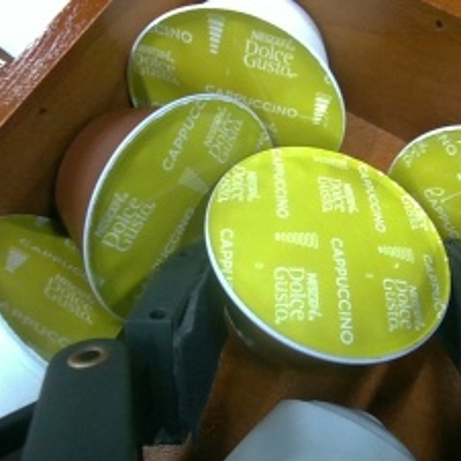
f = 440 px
Which way must the camera pan, left or right, for the lid at (327, 251) to arrive at the middle of the frame?
(A) left (B) right
B

In a right-to-left scan of the image, is the wooden box at (443, 62) met before or after the midpoint?
(A) after (B) before
B

